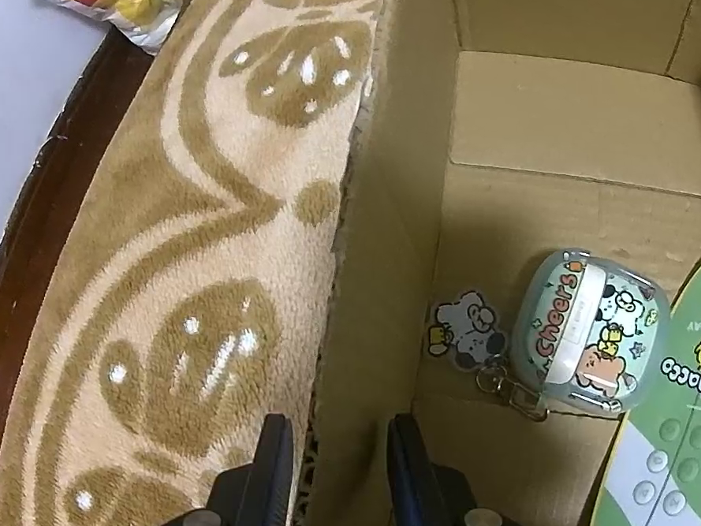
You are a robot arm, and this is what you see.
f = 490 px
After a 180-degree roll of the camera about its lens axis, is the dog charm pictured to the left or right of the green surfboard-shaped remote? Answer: right
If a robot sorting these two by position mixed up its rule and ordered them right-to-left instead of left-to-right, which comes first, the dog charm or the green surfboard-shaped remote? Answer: the green surfboard-shaped remote
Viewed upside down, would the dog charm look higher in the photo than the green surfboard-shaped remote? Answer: no
